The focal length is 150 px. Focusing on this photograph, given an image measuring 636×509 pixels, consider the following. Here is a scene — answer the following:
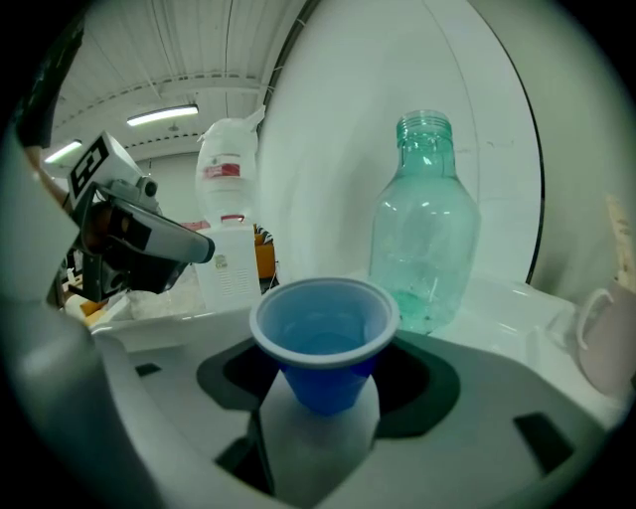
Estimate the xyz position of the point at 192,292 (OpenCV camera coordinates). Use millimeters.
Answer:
(-1751, 551, 1639)

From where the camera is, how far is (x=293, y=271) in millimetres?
1069

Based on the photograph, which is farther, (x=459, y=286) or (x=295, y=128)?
(x=295, y=128)

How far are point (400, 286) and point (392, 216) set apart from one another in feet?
0.258

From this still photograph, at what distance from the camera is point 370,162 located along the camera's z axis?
1.124 ft

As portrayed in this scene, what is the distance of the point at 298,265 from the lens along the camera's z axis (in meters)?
0.951

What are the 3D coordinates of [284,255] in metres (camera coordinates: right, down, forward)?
(-0.307, 0.031, 1.251)

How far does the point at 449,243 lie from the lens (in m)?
0.112

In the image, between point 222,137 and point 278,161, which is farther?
point 278,161

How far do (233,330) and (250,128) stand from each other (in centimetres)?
79.8

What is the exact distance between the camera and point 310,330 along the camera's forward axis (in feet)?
0.343

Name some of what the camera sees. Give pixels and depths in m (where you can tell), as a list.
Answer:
- green glass bottle [421, 250]
- cup [324, 332]: 0.105 m

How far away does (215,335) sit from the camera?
0.126 meters

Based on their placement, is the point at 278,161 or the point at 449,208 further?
the point at 278,161

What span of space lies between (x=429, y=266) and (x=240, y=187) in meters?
0.727

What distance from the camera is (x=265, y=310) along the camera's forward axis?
82mm

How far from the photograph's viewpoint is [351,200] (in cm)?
43.1

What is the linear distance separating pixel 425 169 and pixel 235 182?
69.6 centimetres
